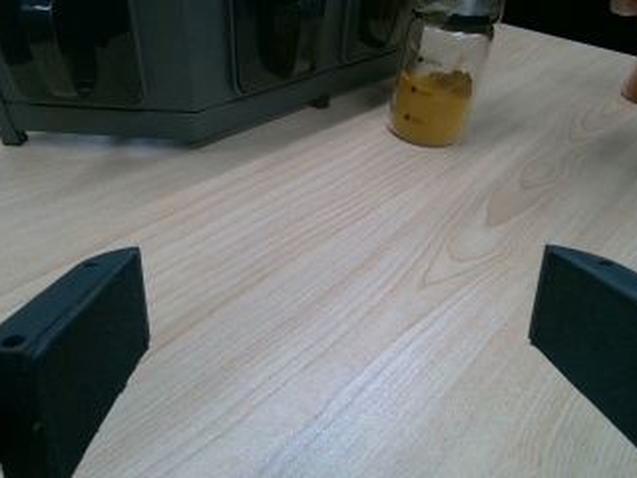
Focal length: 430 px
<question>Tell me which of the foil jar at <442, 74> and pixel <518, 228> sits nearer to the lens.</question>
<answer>Pixel <518, 228>.</answer>
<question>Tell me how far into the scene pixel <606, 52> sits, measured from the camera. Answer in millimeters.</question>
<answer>603 mm.</answer>
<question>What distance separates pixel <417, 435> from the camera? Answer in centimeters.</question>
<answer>15.7 cm.</answer>
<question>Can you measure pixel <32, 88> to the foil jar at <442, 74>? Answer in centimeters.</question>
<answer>27.1 cm.</answer>
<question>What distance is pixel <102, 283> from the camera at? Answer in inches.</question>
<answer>2.9 in.</answer>
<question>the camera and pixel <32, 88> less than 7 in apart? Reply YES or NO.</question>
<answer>NO.</answer>
